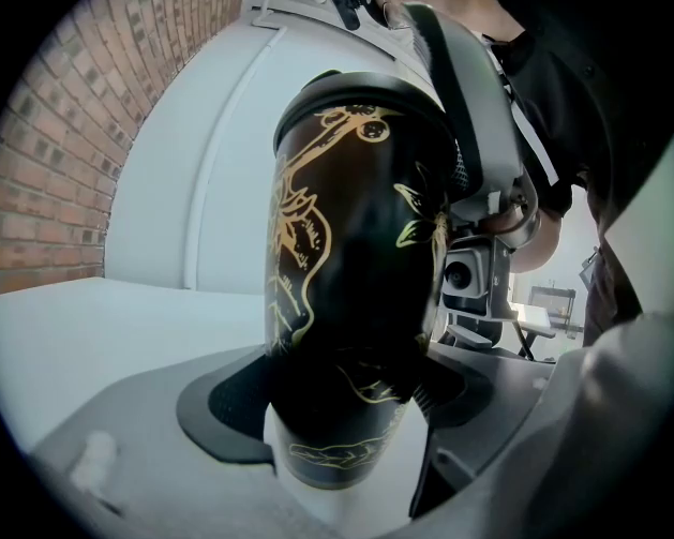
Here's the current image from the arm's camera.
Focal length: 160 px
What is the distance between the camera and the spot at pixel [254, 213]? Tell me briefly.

Its depth is about 19.6 in.

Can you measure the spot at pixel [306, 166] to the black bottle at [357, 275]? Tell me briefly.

It comes to 2.0 in.

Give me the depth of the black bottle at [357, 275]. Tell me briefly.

2.3 in or so.

